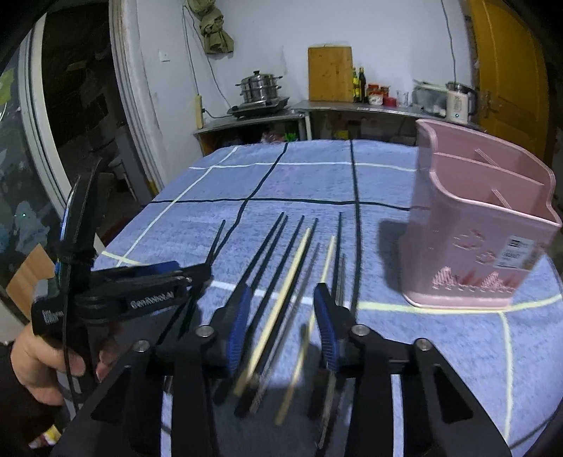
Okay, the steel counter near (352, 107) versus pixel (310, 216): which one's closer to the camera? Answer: Pixel (310, 216).
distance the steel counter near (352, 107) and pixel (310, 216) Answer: 1081 millimetres.
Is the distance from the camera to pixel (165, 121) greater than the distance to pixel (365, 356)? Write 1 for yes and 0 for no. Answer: 1
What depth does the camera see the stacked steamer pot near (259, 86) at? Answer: 1107 millimetres.
